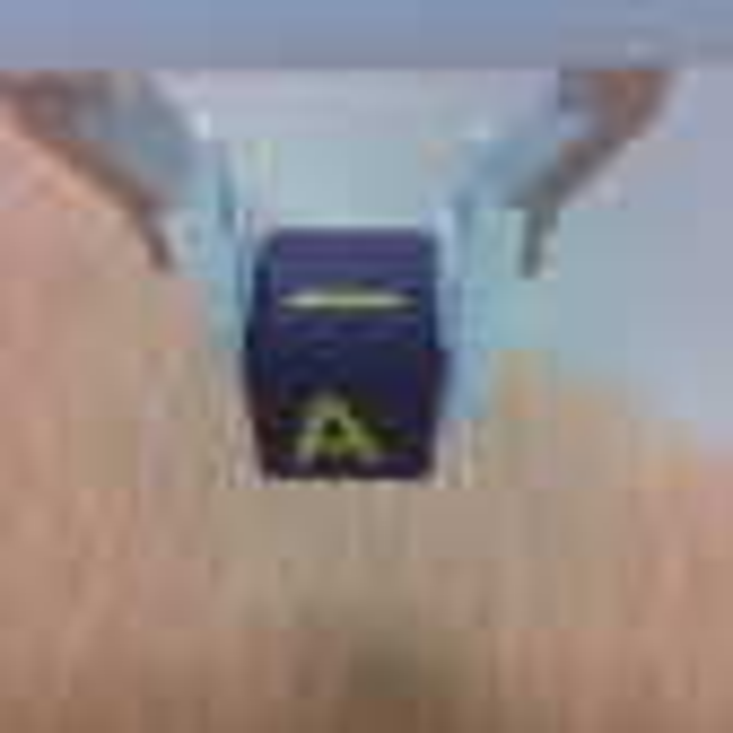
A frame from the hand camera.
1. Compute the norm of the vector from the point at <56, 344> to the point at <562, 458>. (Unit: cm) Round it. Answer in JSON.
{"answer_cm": 17}
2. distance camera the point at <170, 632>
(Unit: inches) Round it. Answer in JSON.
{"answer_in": 10}
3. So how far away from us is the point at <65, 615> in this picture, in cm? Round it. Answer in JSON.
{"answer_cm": 24}
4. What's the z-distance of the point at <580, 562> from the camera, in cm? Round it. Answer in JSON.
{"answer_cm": 28}
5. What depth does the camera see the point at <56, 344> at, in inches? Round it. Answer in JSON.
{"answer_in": 12}
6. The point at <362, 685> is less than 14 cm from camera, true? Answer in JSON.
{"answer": false}
